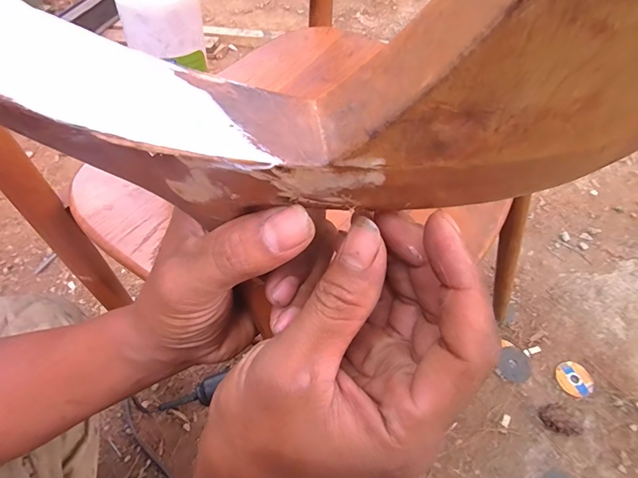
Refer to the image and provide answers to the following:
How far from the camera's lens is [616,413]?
2.349ft

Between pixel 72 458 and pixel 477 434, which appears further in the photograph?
pixel 477 434

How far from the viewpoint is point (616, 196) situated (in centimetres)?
109.3

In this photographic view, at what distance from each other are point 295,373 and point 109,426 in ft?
2.317

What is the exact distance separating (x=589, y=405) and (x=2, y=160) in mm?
936

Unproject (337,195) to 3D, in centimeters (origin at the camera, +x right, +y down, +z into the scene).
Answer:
(0.6, -1.4, 12.9)

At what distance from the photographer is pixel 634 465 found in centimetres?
66.6

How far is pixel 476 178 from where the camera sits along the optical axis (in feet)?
0.425

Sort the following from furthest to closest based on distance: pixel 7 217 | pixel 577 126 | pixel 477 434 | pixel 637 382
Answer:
pixel 7 217 > pixel 637 382 > pixel 477 434 > pixel 577 126

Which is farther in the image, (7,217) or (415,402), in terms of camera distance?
(7,217)

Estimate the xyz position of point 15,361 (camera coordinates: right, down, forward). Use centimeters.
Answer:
(-19.8, 8.0, 24.6)

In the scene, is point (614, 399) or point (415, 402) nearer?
point (415, 402)

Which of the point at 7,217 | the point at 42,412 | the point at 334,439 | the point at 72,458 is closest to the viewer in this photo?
the point at 334,439

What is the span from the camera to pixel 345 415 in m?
0.141

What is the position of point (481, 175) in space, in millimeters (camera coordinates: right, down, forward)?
(52, -20, 128)

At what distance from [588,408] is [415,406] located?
2.573 feet

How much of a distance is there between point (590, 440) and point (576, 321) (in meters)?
0.236

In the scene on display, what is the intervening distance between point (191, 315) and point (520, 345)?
78.6 centimetres

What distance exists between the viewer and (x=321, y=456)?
139mm

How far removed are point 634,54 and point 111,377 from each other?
0.259 meters

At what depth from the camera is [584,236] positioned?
3.262 feet

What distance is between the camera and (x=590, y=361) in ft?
2.556

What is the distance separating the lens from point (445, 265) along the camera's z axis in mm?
132
